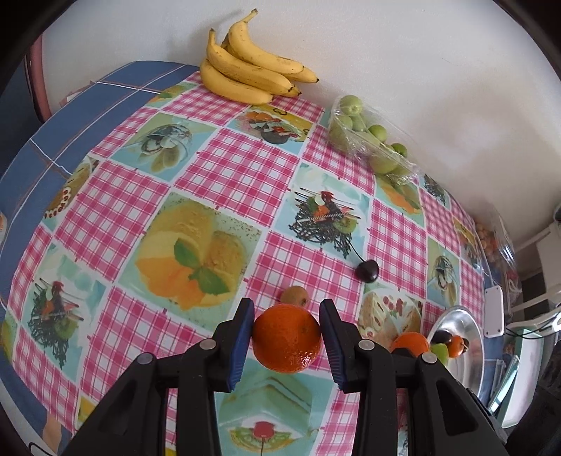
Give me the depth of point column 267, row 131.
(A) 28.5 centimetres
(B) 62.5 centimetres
(A) 28.5 centimetres
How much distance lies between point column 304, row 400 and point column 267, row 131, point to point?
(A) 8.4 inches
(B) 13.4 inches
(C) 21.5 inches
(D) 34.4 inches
(B) 13.4 inches
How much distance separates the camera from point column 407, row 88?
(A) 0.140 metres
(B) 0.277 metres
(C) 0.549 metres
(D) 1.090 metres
(B) 0.277 metres
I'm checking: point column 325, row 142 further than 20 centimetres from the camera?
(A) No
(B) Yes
(B) Yes
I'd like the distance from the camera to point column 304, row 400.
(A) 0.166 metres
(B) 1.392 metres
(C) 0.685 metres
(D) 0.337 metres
(A) 0.166 metres
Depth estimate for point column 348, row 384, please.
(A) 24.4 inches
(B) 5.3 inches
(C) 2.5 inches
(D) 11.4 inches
(C) 2.5 inches
